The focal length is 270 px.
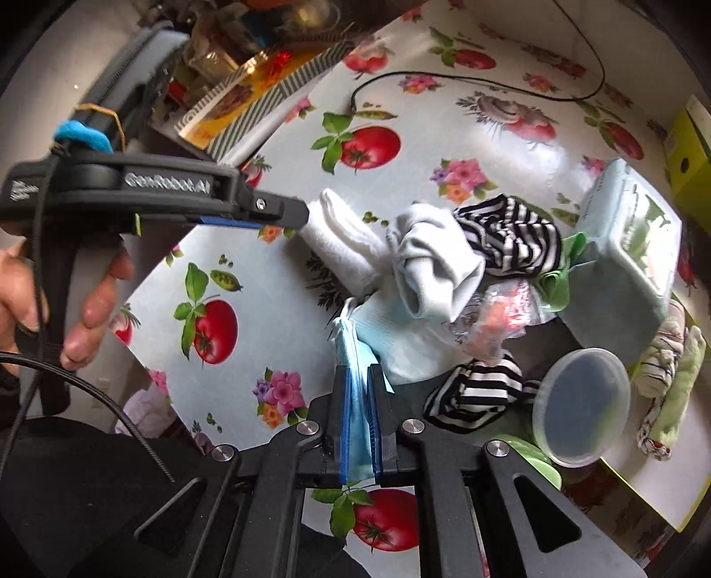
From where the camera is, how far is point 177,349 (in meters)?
0.269

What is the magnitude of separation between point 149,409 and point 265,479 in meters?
0.759

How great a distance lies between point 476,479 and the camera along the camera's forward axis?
0.061 m

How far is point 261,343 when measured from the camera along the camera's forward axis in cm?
23.9

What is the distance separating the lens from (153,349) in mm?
269

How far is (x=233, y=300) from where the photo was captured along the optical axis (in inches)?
10.24

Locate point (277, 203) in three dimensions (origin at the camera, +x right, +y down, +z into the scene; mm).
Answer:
(-43, -55, 140)

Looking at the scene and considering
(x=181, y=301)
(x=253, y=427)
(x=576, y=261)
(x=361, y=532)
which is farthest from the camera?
(x=181, y=301)

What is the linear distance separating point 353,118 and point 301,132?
2.69 inches

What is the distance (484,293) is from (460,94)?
10.58 inches

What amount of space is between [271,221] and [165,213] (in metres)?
0.068

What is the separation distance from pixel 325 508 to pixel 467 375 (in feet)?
0.540

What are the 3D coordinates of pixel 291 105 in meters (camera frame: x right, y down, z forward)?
(-0.098, -0.305, 0.336)

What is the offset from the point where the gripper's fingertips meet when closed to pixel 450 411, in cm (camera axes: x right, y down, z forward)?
(5.9, 3.2, 2.7)

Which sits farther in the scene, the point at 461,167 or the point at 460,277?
the point at 461,167

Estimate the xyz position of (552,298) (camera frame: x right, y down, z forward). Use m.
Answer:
(0.127, -0.003, 0.143)

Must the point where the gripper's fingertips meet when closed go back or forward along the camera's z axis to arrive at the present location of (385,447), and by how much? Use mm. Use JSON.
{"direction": "back", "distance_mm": 58}

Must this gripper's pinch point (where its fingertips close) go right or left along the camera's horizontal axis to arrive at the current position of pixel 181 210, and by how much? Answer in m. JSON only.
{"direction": "left", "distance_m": 0.067}

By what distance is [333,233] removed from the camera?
21.7cm

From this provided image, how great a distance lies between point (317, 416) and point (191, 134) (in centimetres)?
58.6

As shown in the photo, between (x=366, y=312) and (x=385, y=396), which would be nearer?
(x=385, y=396)

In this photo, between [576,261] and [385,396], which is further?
[576,261]

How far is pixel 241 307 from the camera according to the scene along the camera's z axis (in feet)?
0.836

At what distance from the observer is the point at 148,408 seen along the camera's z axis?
0.542m

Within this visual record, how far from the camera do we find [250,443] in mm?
219

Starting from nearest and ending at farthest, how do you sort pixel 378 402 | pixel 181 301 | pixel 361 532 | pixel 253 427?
pixel 378 402, pixel 361 532, pixel 253 427, pixel 181 301

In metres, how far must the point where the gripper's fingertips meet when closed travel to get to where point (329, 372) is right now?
0.090
